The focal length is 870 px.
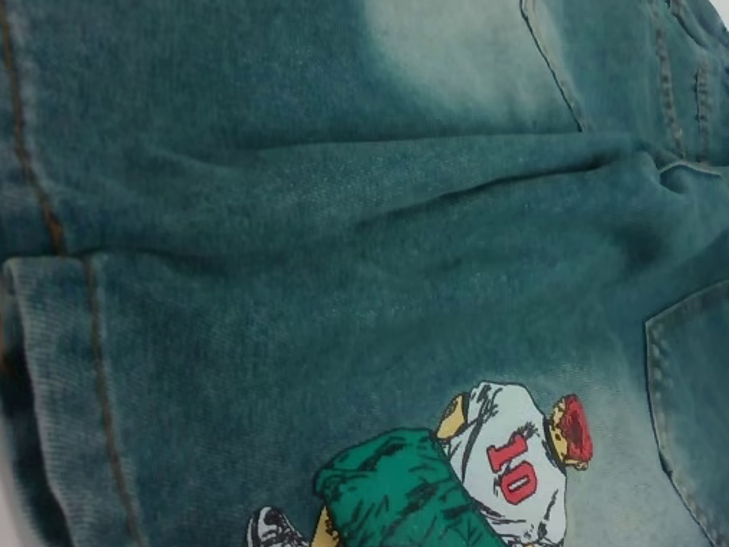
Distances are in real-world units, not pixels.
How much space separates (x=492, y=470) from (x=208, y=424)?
4.23 inches

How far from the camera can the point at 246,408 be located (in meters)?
0.199

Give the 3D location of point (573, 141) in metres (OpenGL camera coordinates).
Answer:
(0.072, 0.046, -0.303)

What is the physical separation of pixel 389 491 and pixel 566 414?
0.105 metres

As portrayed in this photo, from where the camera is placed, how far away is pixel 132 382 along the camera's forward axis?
17.7 cm

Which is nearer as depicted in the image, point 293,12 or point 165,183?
point 165,183

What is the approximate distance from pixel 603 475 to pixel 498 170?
0.386 ft

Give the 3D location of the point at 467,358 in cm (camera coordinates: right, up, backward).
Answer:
(3.2, -2.6, -27.0)

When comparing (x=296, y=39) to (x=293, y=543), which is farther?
(x=296, y=39)

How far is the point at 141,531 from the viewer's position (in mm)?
169

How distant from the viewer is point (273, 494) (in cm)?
19.6

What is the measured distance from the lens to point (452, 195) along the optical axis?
0.261 meters

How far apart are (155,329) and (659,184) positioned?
20.0cm

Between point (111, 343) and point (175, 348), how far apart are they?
0.016 metres

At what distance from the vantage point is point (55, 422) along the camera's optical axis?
16.1cm

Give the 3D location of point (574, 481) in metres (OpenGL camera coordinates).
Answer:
(0.070, -0.070, -0.293)

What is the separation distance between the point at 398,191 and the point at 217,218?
61mm

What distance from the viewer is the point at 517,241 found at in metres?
0.280

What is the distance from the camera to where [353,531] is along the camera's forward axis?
20.5 cm

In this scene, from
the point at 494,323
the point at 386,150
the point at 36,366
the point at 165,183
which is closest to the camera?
the point at 36,366

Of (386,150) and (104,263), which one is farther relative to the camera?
(386,150)

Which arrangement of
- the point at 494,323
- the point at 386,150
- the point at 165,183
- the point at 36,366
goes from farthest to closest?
the point at 494,323
the point at 386,150
the point at 165,183
the point at 36,366

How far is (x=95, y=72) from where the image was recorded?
0.644 feet
